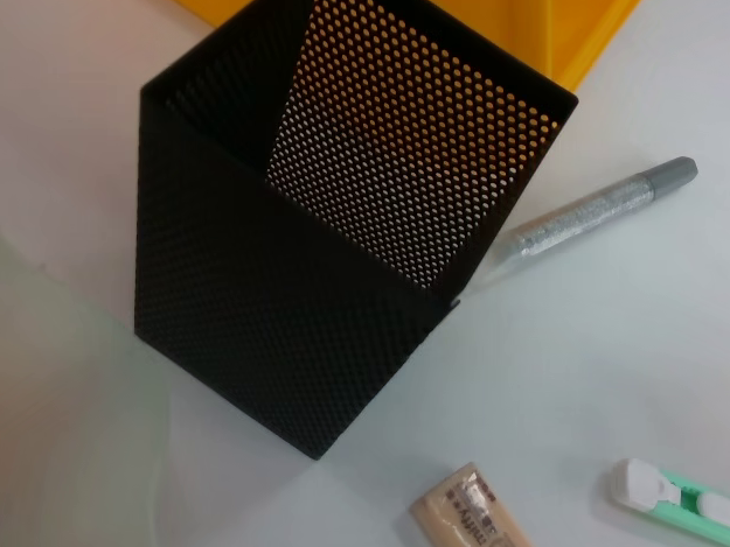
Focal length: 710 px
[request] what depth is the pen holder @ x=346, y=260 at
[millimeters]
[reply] Approx. 136 millimeters.
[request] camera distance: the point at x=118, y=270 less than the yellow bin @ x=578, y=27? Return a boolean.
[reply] True
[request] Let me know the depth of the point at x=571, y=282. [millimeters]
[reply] Approx. 280 millimeters.
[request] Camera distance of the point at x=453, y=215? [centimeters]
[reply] Approx. 21.5 centimeters.
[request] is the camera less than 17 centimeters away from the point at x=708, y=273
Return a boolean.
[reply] False
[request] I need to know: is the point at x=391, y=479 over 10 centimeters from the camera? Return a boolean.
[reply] True
